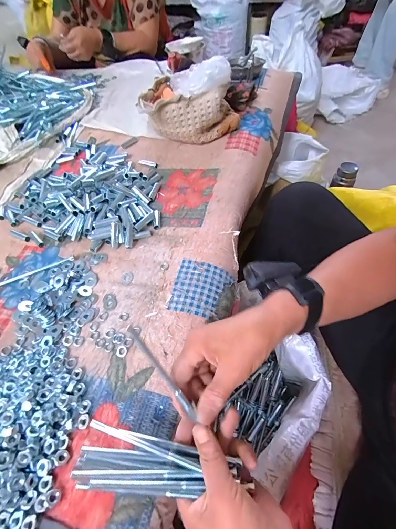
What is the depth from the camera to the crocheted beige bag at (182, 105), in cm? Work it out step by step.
Opposite edges: (137, 104), (230, 69)
True size across the line of sight ≈ 21.8 cm
Size in pixels = sqrt((230 - 137)^2 + (104 - 69)^2) = 99 px
Focal length ≈ 270 px
Depth = focal length * true size / size in pixels = 270 * 21.8 / 99 = 59.5 cm
